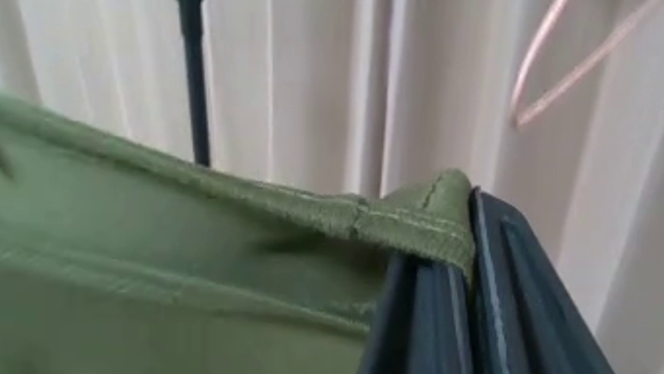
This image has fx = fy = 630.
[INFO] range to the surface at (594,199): 30 inches
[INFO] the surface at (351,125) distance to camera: 37 inches
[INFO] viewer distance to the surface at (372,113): 36 inches
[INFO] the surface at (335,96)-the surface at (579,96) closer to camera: the surface at (579,96)
